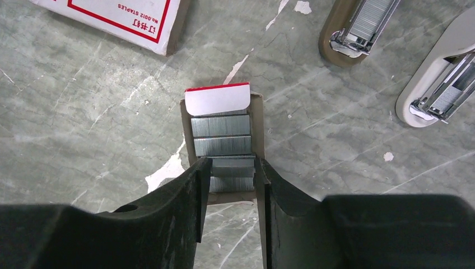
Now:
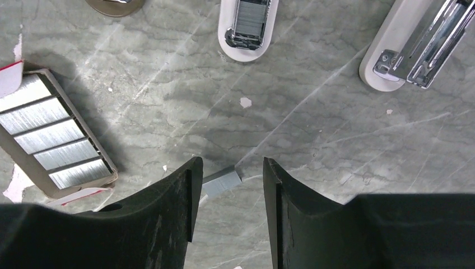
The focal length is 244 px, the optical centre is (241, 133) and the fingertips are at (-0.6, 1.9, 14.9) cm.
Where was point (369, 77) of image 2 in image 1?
out of view
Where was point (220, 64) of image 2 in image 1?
[386, 121]
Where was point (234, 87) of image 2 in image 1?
[387, 142]
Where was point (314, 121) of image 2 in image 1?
[433, 187]
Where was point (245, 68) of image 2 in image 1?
[403, 129]
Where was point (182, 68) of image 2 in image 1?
[355, 115]
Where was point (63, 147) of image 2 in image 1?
[228, 157]
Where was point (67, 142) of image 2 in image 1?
[234, 154]
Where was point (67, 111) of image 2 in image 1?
[250, 128]
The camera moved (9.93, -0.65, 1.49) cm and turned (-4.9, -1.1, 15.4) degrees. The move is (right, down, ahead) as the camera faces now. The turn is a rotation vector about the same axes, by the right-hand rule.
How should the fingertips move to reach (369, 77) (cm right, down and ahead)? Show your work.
Same point in image 1: out of view, so can't triangulate
Estimated depth ≈ 13.9 cm
Right of the camera = (x − centre x) × depth / focal length = (369 − 241) × 13.9 / 244 = 7.3 cm
Down from the camera = (y − centre y) × depth / focal length = (77 − 133) × 13.9 / 244 = -3.2 cm
From the fingertips = (right, down, depth) − fingertips = (7.3, -3.2, 13.9) − (-0.6, 1.9, 14.9) = (7.9, -5.1, -1.0) cm
Is that point where the fingertips would close? no
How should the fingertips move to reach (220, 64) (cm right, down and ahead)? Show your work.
Same point in image 1: (386, 121)
Lens distortion: small
With the camera's turn undone = (386, 121) rotated by (4.9, 1.1, -15.4) degrees = (383, 60)
Parallax in x = 383 − 220 = 163 px
Pixels from centre = 383 − 241 = 142 px
Depth = (focal length × move right − pixels from centre × move ahead) / parallax = (244 × 9.93 − 142 × 1.49) / 163 = (2422.92 − 211.58) / 163 = 2211.34 / 163 = 13.6 cm
Right of the camera = (x − centre x) × depth / focal length = (220 − 241) × 13.6 / 244 = -1.2 cm
Down from the camera = (y − centre y) × depth / focal length = (64 − 133) × 13.6 / 244 = -3.8 cm
From the fingertips = (right, down, depth) − fingertips = (-1.2, -3.8, 13.6) − (-0.6, 1.9, 14.9) = (-0.6, -5.7, -1.3) cm
Is that point where the fingertips would close? no
